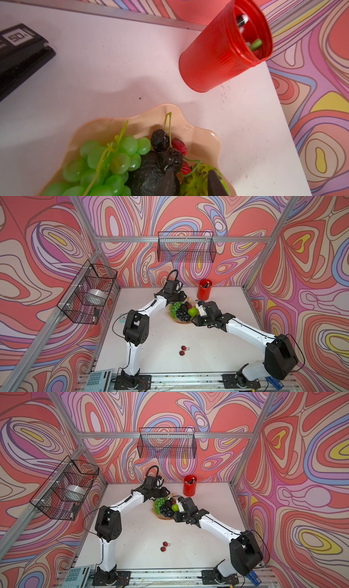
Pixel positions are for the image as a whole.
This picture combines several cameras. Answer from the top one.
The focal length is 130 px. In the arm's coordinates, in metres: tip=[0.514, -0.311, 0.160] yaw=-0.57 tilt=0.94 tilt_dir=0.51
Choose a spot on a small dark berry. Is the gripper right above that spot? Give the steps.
Small dark berry: pixel (160, 140)
Spot straight below the gripper: (150, 168)
Offset right in the image ≈ 0.012 m
Offset up in the image ≈ 0.031 m
Image right, in the arm's axes = (cos(yaw), sin(yaw)) = (cos(-0.57), sin(-0.57)) = (0.842, -0.540)
Image up, in the arm's axes = (-sin(yaw), cos(yaw)) = (0.540, 0.842)
Move = offset right × image right + offset up × image up = 0.012 × (0.842, -0.540) + 0.031 × (0.540, 0.842) = (0.027, 0.020) m
New position = tip + move = (0.514, -0.311) + (0.027, 0.020) = (0.541, -0.291) m
Length of the move = √(0.027² + 0.020²) = 0.034 m
Lined up (within 0.02 m)? 0.034 ≥ 0.02, so no
